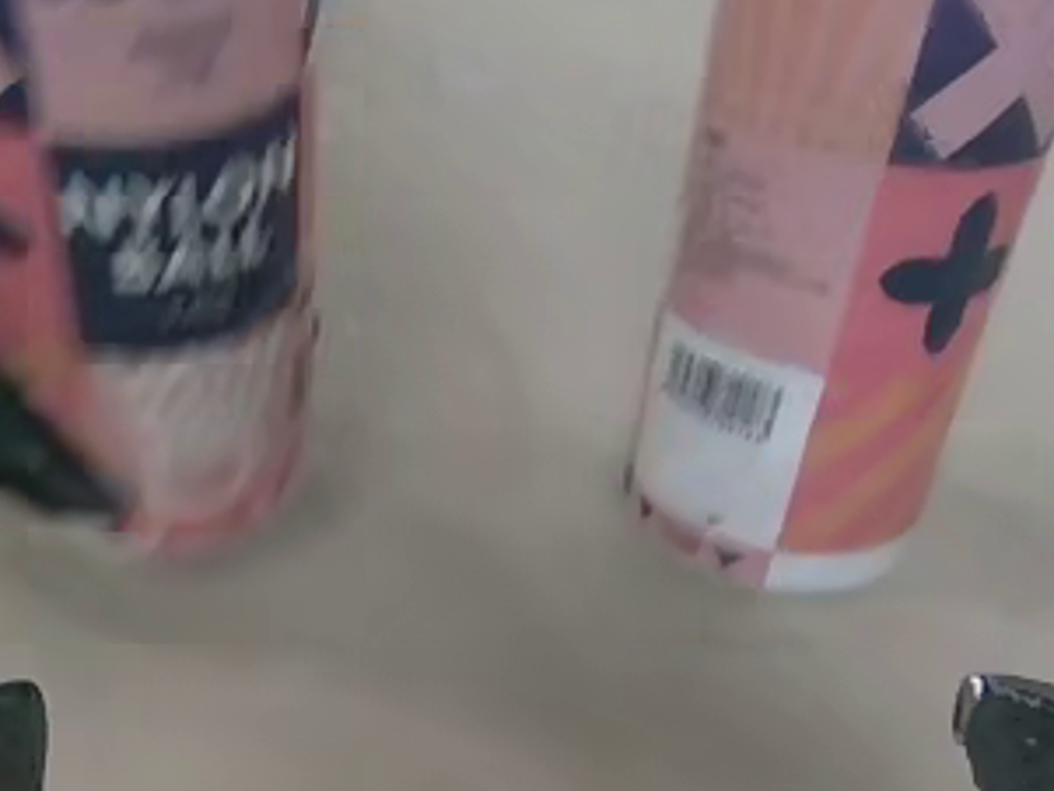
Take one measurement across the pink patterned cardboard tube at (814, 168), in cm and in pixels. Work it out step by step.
Real size: about 6.0 cm
Opposite edges: (693, 146), (1024, 208)
Size in pixels = sqrt((1024 - 693)^2 + (208 - 146)^2) = 337 px
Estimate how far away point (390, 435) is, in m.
0.32
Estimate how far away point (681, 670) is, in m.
0.27
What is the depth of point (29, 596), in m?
0.27
